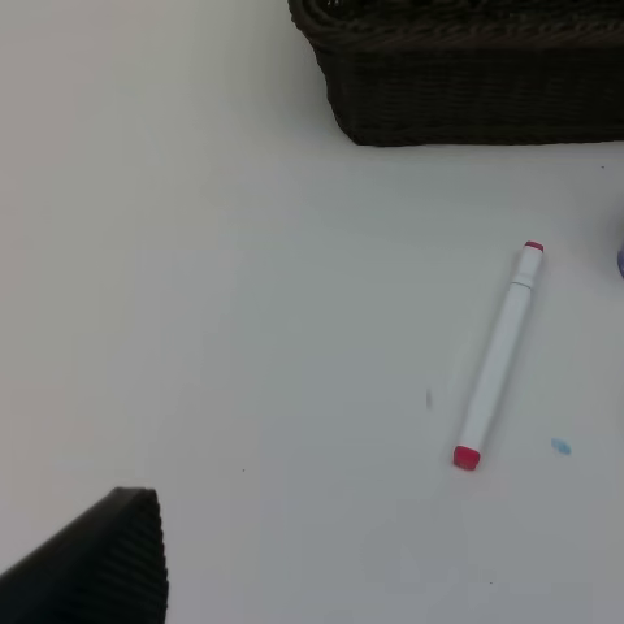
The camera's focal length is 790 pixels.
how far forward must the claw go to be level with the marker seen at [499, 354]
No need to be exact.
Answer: The marker seen at [499, 354]: 39 cm.
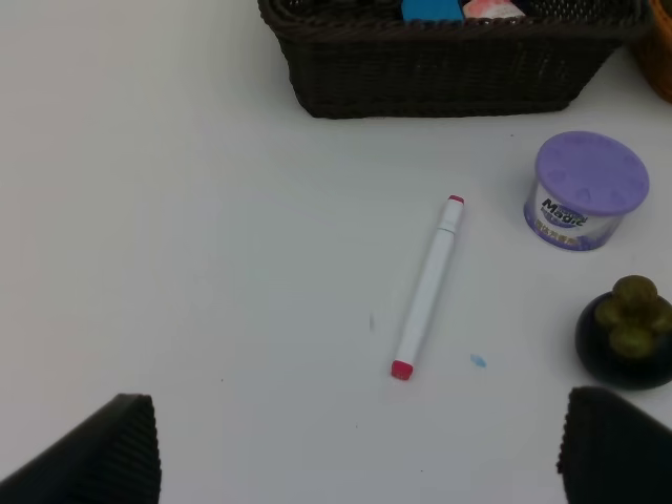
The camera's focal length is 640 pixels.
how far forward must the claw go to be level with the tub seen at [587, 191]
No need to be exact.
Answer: The tub seen at [587, 191]: 32 cm.
